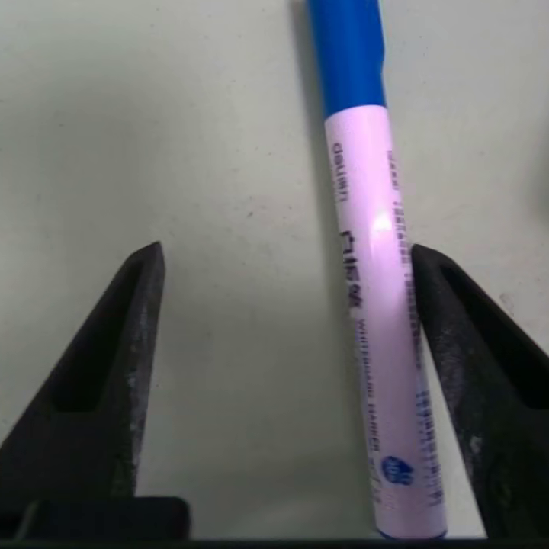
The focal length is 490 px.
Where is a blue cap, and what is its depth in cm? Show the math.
Pixel: (358, 54)
Edge pixels: (317, 58), (383, 48)
Size in pixels = √((383 - 317)² + (58 - 48)²) = 67 px
Real size ≈ 1.5 cm
Depth = focal length × real size / size in pixels = 490 × 1.5 / 67 = 11.0 cm
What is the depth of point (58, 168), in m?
0.126
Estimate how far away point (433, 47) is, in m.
0.119
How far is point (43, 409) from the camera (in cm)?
8.0
